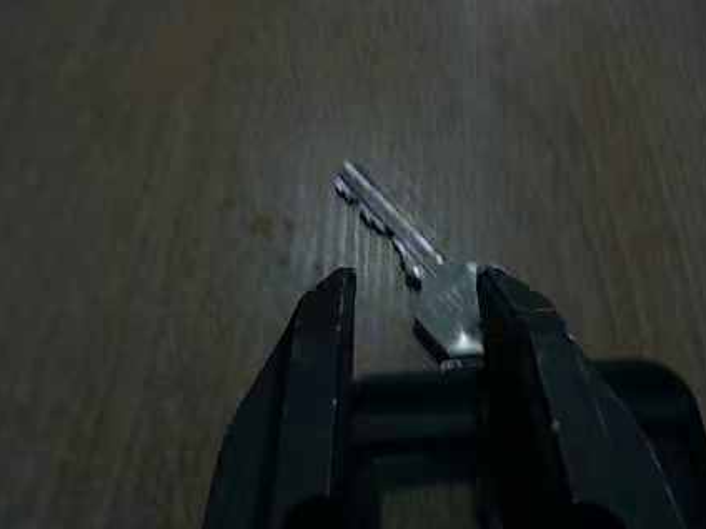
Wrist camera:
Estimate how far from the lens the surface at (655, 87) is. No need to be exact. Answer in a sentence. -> The surface at (655, 87) lies at roughly 167 mm from the camera.
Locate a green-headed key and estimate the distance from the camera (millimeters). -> I can't tell, because I don't see any green-headed key.
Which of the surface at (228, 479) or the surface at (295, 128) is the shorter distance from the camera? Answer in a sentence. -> Comparing the surface at (228, 479) and the surface at (295, 128), the smaller distance from the camera belongs to the surface at (228, 479).
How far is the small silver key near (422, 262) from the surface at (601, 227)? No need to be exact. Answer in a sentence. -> The distance of the small silver key near (422, 262) from the surface at (601, 227) is about 42 mm.
